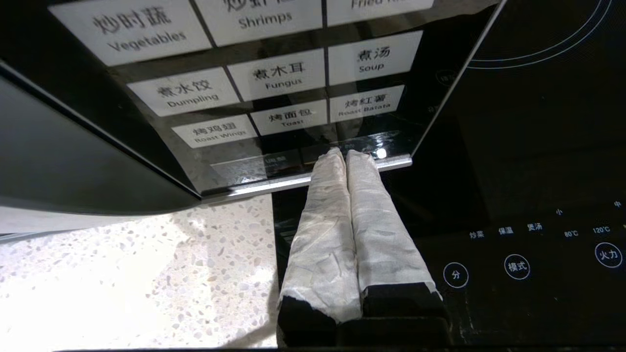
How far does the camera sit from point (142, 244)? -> 18.2 centimetres.
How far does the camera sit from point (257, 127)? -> 10.9 centimetres.
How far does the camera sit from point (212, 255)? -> 17.6 centimetres.
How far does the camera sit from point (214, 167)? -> 13.2 centimetres.
